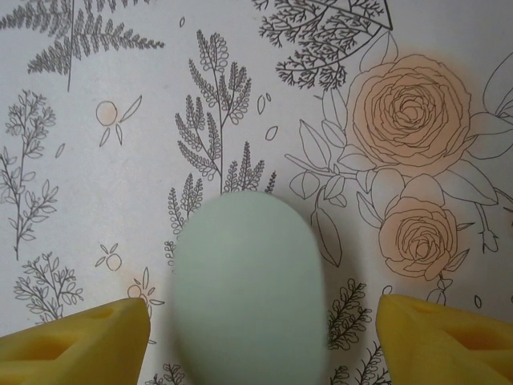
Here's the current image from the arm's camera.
### I need the offset from my fingertips to the mint case at (249, 281) along my own left/right, up/down and forward/back axes.
Left 0.4 centimetres / up 0.6 centimetres / forward 0.7 centimetres

